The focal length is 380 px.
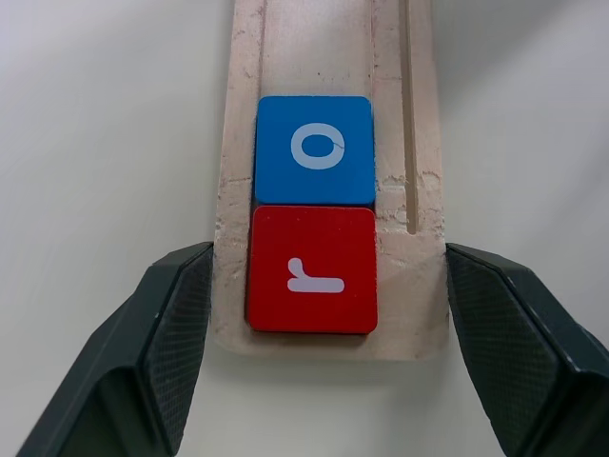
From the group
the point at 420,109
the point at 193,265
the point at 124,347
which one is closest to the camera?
the point at 124,347

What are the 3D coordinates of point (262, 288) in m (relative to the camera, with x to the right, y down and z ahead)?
(-0.010, 0.014, 0.091)

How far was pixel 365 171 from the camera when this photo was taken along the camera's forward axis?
9.9cm

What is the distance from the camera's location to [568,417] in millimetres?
61

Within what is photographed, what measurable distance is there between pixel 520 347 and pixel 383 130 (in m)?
0.07

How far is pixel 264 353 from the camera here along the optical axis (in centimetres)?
9.2

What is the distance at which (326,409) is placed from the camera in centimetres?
9.7

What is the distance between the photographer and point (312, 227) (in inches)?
3.74

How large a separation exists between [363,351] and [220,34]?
0.11m

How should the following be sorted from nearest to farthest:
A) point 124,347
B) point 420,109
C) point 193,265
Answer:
1. point 124,347
2. point 193,265
3. point 420,109

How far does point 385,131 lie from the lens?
10.7cm

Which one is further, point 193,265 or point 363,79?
point 363,79

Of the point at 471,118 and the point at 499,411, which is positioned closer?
the point at 499,411

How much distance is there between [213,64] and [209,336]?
0.289 feet

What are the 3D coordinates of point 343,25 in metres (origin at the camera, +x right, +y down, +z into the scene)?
(0.012, -0.064, 0.116)

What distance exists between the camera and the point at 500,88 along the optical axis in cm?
11.4

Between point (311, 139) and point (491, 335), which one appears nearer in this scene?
point (491, 335)

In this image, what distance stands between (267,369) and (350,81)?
8.6 cm

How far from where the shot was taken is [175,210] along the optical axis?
11.2 centimetres

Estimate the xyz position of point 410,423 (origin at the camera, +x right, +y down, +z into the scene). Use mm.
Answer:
(27, 50, 94)

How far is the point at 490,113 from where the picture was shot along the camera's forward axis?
0.11 m

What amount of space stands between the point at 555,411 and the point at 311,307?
51 mm
